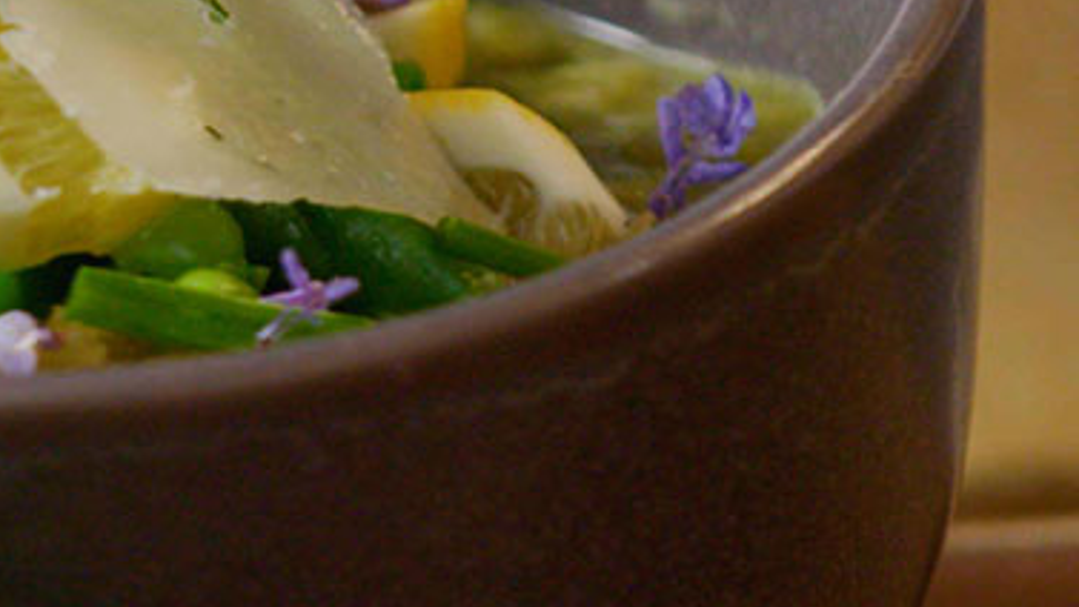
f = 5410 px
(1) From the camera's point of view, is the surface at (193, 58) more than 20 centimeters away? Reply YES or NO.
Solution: YES
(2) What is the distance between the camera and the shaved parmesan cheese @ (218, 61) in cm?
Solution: ~48.6 centimeters
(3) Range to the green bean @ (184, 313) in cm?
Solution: ~46.0 centimeters
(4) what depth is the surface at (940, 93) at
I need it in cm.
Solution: ~46.9 centimeters
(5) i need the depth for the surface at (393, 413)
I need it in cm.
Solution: ~43.0 centimeters
